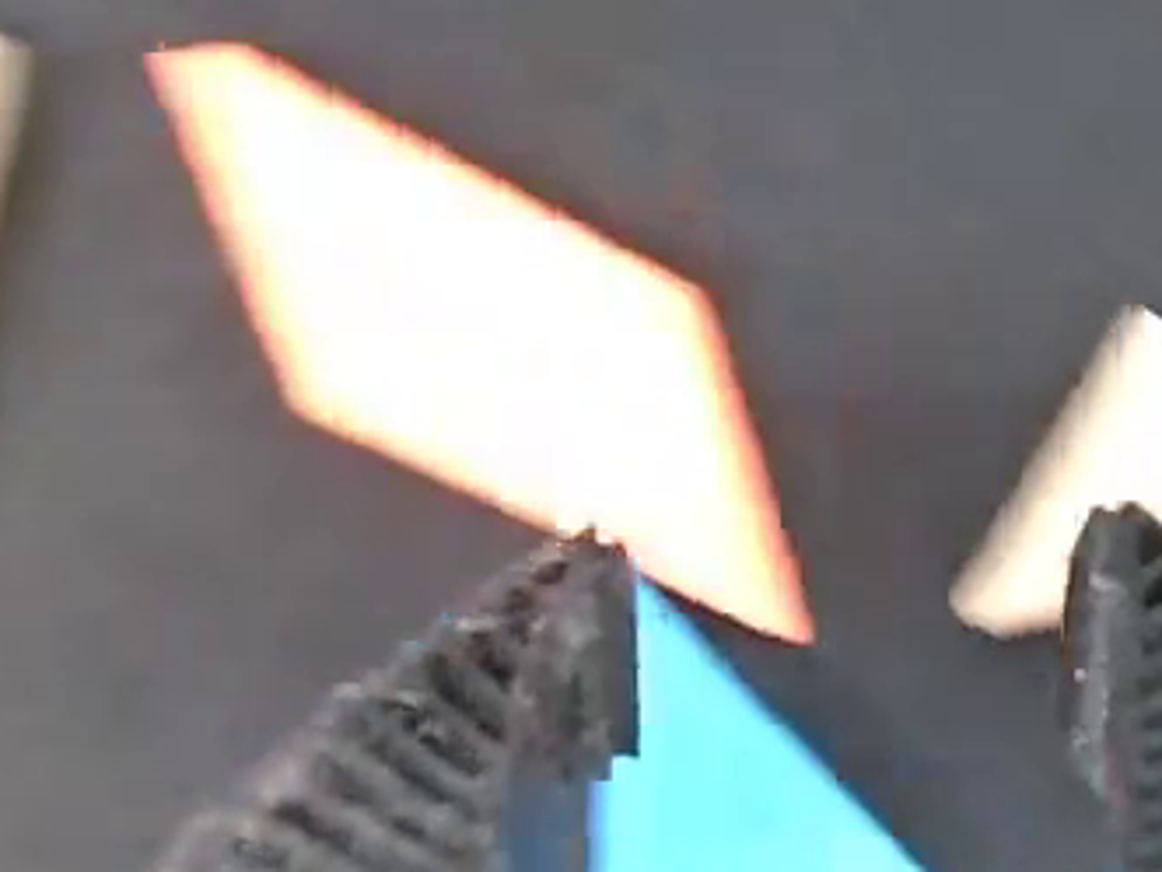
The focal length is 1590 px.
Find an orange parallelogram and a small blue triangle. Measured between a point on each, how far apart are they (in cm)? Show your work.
Orange parallelogram: pixel (456, 327), depth ≈ 14.7 cm
Small blue triangle: pixel (729, 835), depth ≈ 15.3 cm
Gap across the image ≈ 5.5 cm
Depth gap = 15.3 - 14.7 = 0.6 cm
Total distance = √(gap across the image² + depth gap²) = √(5.5² + 0.6²) = 5.5 cm
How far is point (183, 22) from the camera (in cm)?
14.8
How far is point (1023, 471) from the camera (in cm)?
16.1
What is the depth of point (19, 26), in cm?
14.7
